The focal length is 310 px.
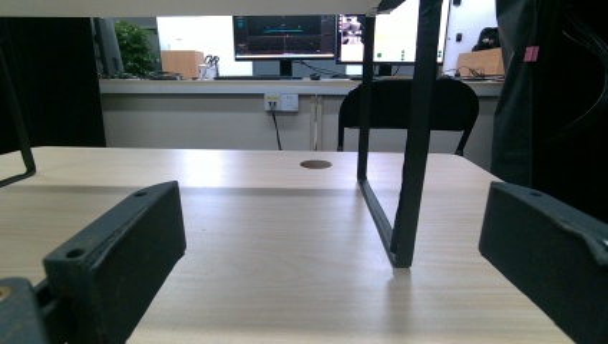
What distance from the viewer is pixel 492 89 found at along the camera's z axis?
4.715 ft

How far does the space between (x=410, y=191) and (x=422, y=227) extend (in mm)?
98

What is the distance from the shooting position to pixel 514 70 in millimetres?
1152

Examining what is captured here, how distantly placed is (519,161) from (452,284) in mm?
1235

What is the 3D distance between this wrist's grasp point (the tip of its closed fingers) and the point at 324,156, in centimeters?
44.9

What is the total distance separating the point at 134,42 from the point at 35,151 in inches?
147.79

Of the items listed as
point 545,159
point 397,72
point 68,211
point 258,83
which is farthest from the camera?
point 397,72

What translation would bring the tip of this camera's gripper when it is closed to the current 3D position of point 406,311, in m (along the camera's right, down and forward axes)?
(0.057, 0.080, 0.084)

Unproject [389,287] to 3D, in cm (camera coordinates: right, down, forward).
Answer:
(6.1, 8.1, 22.0)

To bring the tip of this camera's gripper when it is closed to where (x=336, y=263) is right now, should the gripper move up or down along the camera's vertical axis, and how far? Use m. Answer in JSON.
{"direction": "down", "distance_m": 0.063}

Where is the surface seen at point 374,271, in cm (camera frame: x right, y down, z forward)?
(5.5, 7.5, 23.7)

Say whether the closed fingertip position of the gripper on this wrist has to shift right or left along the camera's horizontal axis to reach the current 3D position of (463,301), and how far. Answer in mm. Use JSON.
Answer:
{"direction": "right", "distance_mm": 98}

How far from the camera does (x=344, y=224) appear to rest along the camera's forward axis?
1.018ft

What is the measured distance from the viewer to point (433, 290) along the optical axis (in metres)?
0.217

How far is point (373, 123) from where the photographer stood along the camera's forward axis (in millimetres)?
1049

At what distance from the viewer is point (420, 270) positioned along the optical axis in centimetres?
23.9

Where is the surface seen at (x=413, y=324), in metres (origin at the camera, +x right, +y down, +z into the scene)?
(0.067, 0.091, 0.186)

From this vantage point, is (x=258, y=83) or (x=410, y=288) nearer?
(x=410, y=288)

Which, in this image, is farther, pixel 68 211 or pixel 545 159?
pixel 545 159

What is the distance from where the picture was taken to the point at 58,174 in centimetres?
45.3

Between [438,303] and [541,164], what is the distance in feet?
4.178

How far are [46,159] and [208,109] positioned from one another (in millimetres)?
1097

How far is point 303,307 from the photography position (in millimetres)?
199

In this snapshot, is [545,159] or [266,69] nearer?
[545,159]

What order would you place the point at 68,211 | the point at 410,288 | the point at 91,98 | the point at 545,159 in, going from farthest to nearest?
the point at 91,98
the point at 545,159
the point at 68,211
the point at 410,288

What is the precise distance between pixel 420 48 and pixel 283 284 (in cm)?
18.6

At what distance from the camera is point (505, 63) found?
3.935 feet
